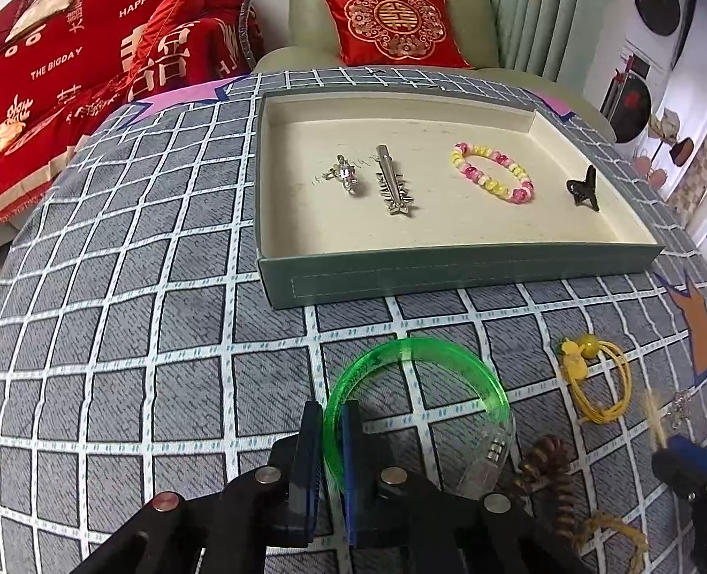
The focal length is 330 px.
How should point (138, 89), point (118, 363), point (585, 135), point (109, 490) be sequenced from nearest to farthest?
1. point (109, 490)
2. point (118, 363)
3. point (585, 135)
4. point (138, 89)

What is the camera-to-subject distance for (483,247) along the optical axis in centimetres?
13.9

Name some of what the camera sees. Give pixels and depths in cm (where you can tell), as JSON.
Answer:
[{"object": "green translucent bangle", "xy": [438, 357]}, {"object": "pink-yellow bead bracelet", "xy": [492, 171]}, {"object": "grey-green tray", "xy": [463, 270], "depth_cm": 15.3}, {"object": "silver clip", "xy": [394, 188], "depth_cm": 20.2}, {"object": "silver brooch", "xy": [342, 173], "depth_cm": 20.0}]

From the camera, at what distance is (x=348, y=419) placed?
0.10 metres

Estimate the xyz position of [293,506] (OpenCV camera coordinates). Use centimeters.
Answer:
(-1.3, 4.8, 6.0)

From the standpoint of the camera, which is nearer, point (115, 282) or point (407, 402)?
point (407, 402)

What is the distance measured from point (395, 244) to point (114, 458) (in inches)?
7.03

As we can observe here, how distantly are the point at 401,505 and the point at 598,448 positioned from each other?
13.0cm

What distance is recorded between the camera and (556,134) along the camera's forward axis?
274mm

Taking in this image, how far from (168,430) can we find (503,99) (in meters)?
0.54

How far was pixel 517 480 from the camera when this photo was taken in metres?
0.10

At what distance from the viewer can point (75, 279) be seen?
0.522 ft

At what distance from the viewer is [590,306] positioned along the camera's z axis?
0.551ft

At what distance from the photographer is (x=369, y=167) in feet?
0.74

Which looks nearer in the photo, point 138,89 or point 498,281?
point 498,281

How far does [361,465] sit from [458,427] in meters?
0.07

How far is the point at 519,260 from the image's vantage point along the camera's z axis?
15.3 cm

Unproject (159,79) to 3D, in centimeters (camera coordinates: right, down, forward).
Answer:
(-45.9, -53.5, 59.4)
